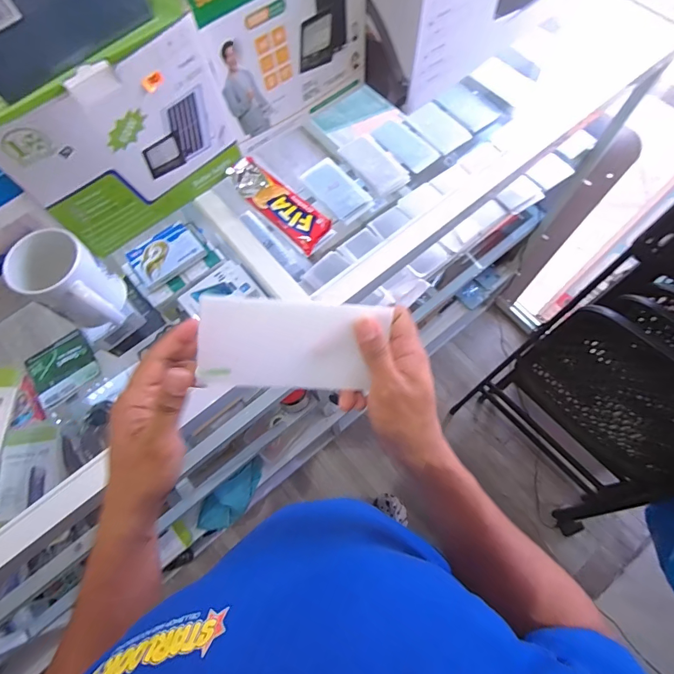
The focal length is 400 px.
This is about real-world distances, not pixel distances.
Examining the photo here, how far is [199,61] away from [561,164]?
741 millimetres

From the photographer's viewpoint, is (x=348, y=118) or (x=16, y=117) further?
(x=348, y=118)

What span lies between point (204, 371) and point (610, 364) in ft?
3.023

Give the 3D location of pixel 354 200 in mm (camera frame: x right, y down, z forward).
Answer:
(36, -286, 828)

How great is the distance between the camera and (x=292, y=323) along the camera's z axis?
337 mm

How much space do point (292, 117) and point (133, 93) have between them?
0.248 meters

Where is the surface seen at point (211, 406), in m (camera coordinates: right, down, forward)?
(-0.144, 0.081, 0.457)

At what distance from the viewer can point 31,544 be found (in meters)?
0.400

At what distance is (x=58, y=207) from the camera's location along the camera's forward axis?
435 mm

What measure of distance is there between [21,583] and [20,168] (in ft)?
1.976

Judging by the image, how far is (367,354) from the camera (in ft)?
1.100

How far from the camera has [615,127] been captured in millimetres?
808

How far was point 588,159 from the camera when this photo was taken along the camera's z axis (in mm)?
878

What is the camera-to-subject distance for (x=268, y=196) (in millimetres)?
536

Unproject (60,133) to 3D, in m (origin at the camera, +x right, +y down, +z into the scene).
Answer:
(-0.263, -0.194, 0.377)

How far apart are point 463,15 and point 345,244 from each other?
0.405 meters

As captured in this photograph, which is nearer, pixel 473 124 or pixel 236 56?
pixel 236 56

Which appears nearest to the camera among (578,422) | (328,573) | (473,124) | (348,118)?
(328,573)

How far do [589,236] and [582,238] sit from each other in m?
0.025

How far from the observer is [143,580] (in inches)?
13.71

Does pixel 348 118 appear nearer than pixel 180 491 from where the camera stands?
No

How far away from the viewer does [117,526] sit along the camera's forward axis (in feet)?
1.024

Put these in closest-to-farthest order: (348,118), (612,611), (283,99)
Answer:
(283,99)
(612,611)
(348,118)
